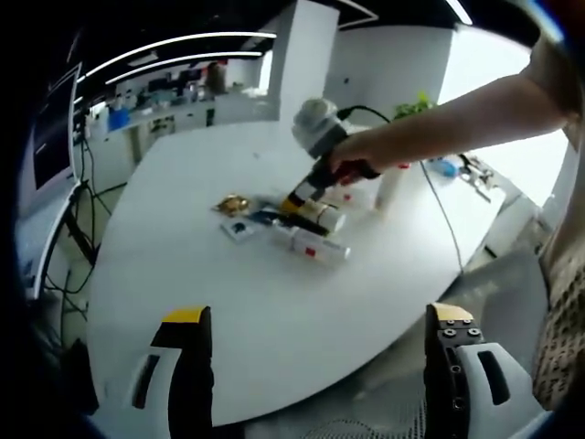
1. which of the tall white tube at (x=388, y=187) and the white box at (x=318, y=247) does the camera see from farther away
the tall white tube
2. Please tell me the depth of the white jar at (x=322, y=218) as seen from the camera. Give it in cm. A rough figure will do. Say it as you would aloud.
thirty-two centimetres
3. Please report the distance between the lens and the surface at (x=394, y=355). Give it in cm. A rough figure will do. Say it as you would aloud.
eighteen centimetres
